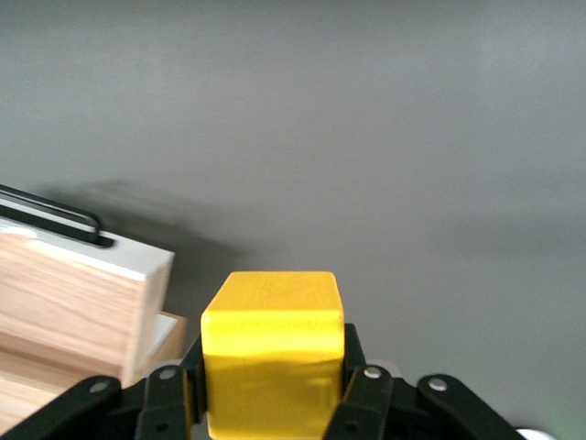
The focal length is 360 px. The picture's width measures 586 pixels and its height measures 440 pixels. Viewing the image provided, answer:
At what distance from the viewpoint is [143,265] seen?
1.406 ft

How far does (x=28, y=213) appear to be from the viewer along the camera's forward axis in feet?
1.481

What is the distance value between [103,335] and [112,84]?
0.364 m

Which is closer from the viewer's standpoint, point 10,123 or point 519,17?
point 519,17

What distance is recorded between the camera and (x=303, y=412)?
0.414ft

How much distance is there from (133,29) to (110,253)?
0.307 m

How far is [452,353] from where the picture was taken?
606 mm

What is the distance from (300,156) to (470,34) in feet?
0.884

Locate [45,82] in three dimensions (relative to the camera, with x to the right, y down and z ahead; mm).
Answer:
(-368, -203, 515)

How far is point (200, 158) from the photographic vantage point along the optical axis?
0.533 meters

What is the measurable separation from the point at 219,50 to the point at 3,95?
1.115 feet

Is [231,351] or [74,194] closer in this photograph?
[231,351]

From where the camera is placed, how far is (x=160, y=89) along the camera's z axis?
1.657ft

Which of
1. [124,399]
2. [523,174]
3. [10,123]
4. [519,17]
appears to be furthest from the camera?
[10,123]

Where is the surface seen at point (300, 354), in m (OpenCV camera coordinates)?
(0.002, 0.046, 0.123)

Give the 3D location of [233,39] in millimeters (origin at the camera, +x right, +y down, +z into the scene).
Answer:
(-85, -245, 477)

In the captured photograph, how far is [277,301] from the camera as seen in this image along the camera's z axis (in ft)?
0.446

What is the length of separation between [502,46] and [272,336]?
0.504m

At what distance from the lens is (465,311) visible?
57.8 centimetres

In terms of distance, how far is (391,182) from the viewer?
20.50 inches

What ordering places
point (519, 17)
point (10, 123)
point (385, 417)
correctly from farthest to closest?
point (10, 123)
point (519, 17)
point (385, 417)

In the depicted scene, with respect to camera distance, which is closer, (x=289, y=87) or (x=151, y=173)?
(x=289, y=87)

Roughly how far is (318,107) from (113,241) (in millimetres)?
326
